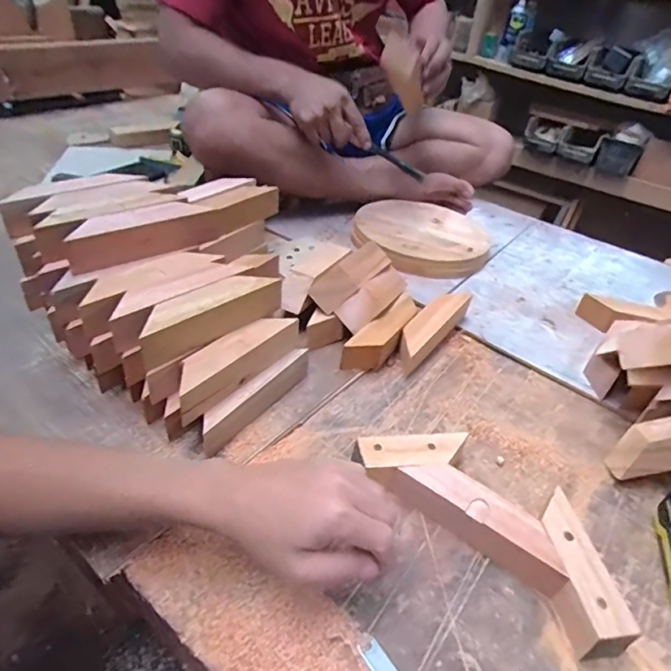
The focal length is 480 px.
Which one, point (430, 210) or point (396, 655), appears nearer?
point (396, 655)

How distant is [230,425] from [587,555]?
1.117 ft

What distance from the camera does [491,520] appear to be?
418 millimetres

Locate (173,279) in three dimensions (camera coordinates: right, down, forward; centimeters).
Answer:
(-16.8, -5.8, 49.5)

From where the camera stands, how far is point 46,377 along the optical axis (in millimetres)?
549

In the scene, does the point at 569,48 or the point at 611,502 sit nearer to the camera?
the point at 611,502

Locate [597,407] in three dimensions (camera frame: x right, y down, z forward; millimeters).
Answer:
(328, 90, 599)

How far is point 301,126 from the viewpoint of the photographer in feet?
2.560

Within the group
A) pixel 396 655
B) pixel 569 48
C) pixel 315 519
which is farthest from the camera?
pixel 569 48

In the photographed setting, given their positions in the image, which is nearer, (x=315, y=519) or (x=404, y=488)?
(x=315, y=519)

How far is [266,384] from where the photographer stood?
0.513 m

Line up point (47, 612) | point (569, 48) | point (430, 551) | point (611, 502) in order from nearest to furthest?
point (430, 551) → point (611, 502) → point (47, 612) → point (569, 48)

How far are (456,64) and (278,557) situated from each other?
2188 mm

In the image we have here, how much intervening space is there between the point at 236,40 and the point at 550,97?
1.362m

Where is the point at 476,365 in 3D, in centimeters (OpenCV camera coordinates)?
(18.9, 4.0, 64.2)

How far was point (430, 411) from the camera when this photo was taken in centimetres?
57.0

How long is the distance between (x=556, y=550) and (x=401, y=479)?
141 mm

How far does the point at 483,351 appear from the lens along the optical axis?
2.182 feet

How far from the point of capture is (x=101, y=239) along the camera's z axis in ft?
1.603

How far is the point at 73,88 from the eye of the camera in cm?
150.0

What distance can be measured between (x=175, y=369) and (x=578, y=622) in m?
0.414

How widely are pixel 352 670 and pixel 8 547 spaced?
51.03 inches

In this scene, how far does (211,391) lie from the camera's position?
18.34 inches
